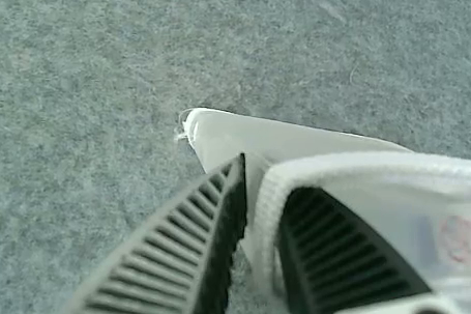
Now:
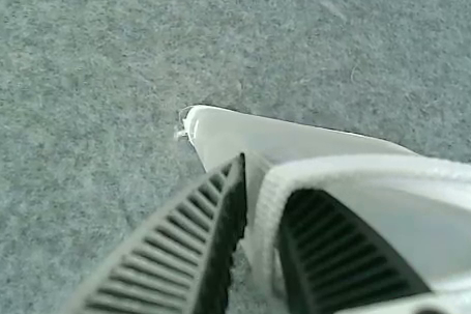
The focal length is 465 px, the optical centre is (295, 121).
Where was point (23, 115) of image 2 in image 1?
[23, 116]
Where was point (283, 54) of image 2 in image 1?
[282, 56]
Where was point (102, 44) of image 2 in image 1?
[102, 45]
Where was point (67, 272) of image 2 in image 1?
[67, 273]
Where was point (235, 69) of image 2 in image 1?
[234, 71]
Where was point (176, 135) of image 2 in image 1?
[176, 137]
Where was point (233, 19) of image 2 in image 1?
[232, 21]
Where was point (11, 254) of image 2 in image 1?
[11, 255]
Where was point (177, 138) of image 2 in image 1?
[177, 140]
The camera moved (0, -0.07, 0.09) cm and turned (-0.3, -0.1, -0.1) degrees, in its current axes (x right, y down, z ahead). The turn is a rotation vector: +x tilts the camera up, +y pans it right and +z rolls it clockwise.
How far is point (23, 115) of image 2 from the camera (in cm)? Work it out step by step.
Match in image 1: (23, 116)
Lens distortion: small
With the camera's turn undone = (23, 116) rotated by (0.3, 0.1, 0.1) degrees = (24, 113)
Disparity in y = 113 - 115 = -2 px, too small to triangulate
Estimated depth: about 28.6 cm
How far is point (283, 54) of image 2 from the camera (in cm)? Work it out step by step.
Match in image 1: (282, 56)
Lens distortion: small
With the camera's turn undone = (282, 56) rotated by (0.3, 0.1, 0.1) degrees = (283, 53)
Disparity in y = 53 - 54 = -1 px, too small to triangulate
Estimated depth: about 38.3 cm
